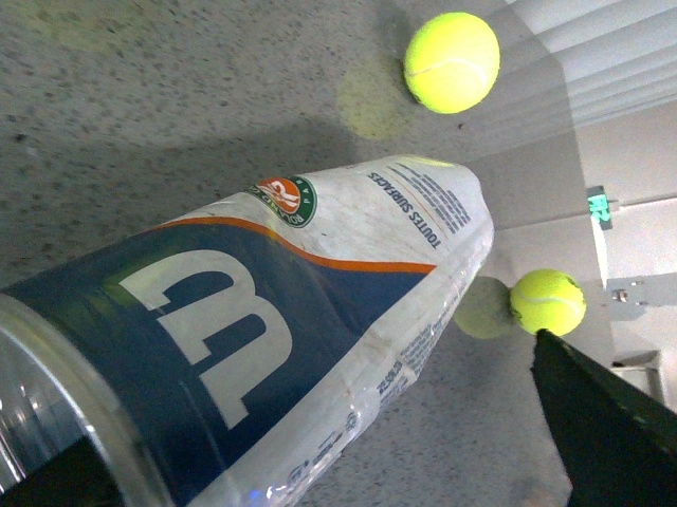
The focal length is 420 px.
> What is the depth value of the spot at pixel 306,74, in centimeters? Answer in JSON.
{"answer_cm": 22.7}
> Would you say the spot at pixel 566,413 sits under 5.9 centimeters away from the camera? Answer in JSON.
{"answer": false}
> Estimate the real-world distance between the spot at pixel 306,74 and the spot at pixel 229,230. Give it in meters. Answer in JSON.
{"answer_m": 0.151}
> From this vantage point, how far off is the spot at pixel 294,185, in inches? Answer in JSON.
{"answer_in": 5.6}
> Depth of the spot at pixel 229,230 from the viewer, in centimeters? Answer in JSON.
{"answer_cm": 10.7}
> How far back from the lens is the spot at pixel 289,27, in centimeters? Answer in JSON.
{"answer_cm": 22.2}
